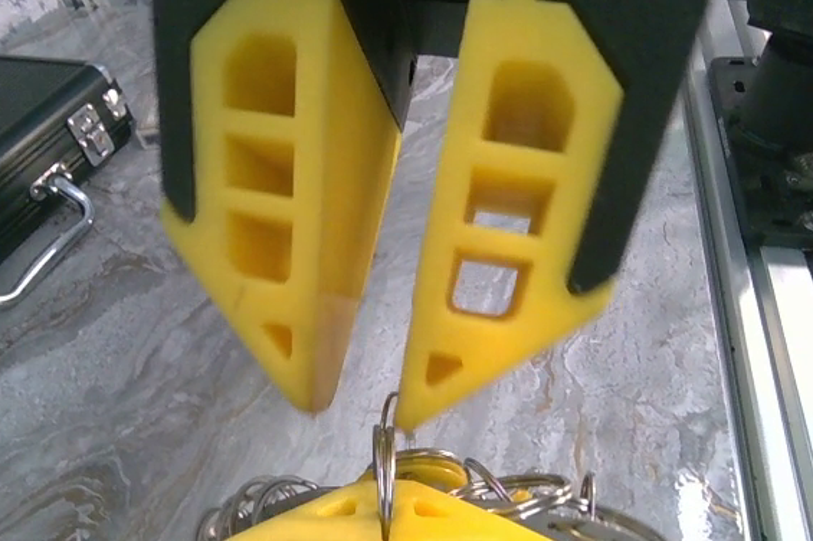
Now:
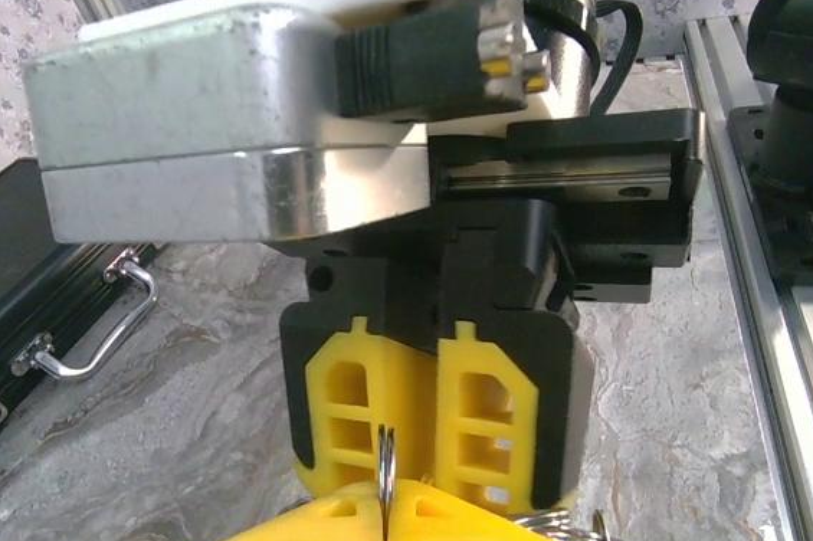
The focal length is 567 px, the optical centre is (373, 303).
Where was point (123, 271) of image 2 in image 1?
[53, 188]
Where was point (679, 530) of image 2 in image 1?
[639, 487]
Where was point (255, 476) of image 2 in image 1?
[201, 420]
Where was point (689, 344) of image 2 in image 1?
[658, 300]
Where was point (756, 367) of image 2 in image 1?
[720, 326]
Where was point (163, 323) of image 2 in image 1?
[100, 248]
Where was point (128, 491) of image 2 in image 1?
[59, 431]
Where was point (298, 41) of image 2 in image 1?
out of view
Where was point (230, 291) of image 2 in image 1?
hidden
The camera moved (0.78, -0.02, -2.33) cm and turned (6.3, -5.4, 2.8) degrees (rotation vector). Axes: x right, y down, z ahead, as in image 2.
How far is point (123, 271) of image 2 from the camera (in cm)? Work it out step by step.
Same point in image 1: (53, 188)
Lens distortion: small
With the camera's turn undone = (53, 188) rotated by (-6.3, 5.4, -2.8) degrees = (121, 269)
Disparity in x = 121 - 123 = -2 px, too small to triangulate
Estimated depth ≈ 44.4 cm
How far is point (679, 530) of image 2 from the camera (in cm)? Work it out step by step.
Same point in image 1: (639, 487)
Lens distortion: small
With the camera's turn undone = (639, 487) rotated by (-6.3, 5.4, -2.8) degrees = (732, 555)
Disparity in x = 732 - 679 = 53 px
Pixels from centre = 732 - 373 = 359 px
Depth = (focal length · move right - pixels from centre · move ahead) / disparity = (567 · 0.78 - 359 · (-2.33)) / 53 = (442.26 - (-836.47)) / 53 = 1278.73 / 53 = 24.1 cm
